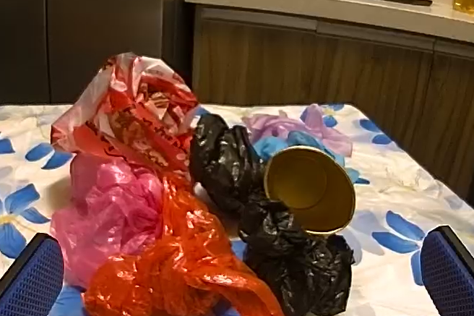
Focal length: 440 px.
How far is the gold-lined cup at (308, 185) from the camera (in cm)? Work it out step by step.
Actual span ≈ 8.3 cm
Edge pixels: (275, 154), (349, 223)
Apparent span = √((349 - 275)² + (223 - 154)²) = 101 px
Depth = focal length · actual span / apparent span = 440 · 8.3 / 101 = 36.2 cm
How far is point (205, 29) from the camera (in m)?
1.134
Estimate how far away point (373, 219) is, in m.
0.419
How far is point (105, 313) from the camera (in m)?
0.255
